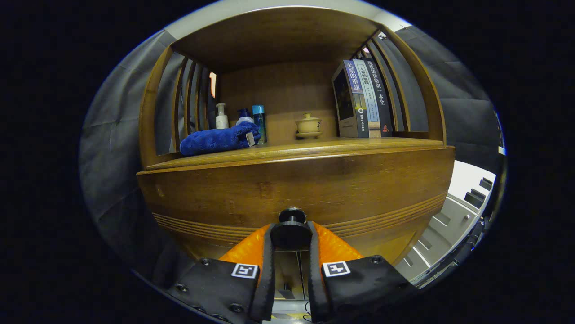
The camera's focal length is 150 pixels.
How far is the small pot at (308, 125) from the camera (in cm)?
46.2
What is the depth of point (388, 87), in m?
0.272
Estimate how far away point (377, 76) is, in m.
0.276
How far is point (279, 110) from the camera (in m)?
0.519
